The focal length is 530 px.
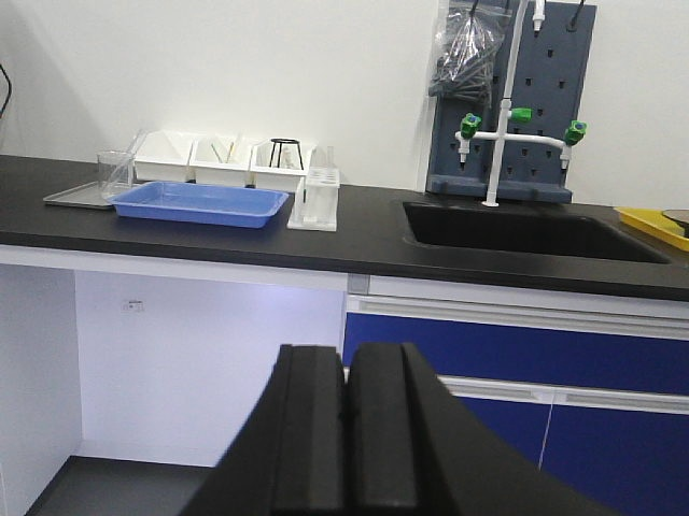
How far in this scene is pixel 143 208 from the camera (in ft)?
3.346

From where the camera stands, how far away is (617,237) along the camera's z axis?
1.232m

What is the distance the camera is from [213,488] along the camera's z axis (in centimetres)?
7.2

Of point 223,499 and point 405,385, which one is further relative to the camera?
point 405,385

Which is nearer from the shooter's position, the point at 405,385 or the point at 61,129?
the point at 405,385

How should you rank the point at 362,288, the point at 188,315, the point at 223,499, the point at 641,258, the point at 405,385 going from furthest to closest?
the point at 188,315 → the point at 641,258 → the point at 362,288 → the point at 405,385 → the point at 223,499

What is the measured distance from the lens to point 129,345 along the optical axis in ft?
4.461

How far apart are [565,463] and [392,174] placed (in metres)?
0.900

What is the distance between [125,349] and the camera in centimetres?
136.4

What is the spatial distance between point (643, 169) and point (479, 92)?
0.560 m

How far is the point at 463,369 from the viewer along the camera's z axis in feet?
3.139

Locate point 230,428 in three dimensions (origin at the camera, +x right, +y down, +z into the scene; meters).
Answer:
(-0.293, 0.498, 1.423)

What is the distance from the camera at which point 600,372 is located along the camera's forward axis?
0.949 metres

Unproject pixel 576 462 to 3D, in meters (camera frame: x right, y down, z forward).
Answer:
(0.438, 0.412, 0.997)

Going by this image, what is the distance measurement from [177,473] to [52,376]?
41.1 centimetres

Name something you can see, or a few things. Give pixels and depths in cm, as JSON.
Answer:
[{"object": "rack", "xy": [313, 200], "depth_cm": 107.2}]

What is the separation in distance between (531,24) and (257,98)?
780mm

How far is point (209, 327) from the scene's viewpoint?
1.343 meters
